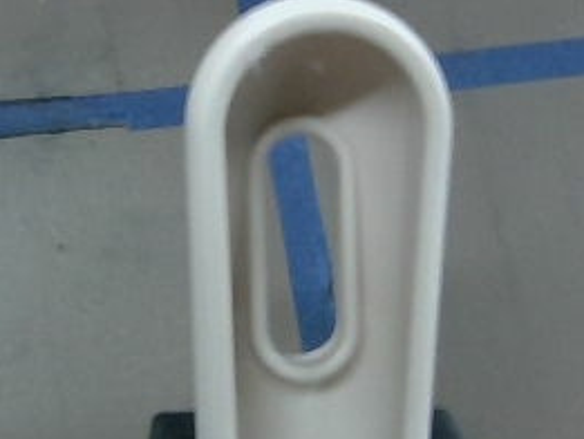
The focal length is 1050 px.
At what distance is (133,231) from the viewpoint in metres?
0.247

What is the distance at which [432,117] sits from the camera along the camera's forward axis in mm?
137

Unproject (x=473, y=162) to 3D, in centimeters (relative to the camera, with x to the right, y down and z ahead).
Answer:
(4.5, -1.4, 26.5)

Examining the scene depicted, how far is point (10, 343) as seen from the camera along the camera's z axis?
0.237 meters

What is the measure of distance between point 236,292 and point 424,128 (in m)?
0.035

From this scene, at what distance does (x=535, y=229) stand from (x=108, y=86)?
11.2cm

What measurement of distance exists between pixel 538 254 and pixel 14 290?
12.8cm

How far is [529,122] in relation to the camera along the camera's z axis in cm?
27.0

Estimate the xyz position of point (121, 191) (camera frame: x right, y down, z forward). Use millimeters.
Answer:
(-41, -7, 248)

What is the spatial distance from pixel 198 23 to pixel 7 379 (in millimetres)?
97

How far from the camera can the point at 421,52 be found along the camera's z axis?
13.7 centimetres

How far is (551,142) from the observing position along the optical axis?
0.885ft

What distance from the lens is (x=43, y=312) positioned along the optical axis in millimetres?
240

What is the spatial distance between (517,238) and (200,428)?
0.473 ft

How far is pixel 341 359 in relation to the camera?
157 mm

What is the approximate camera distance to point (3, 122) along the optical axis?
0.246m

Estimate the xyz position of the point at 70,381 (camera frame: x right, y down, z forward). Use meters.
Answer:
(-0.051, 0.037, 0.238)
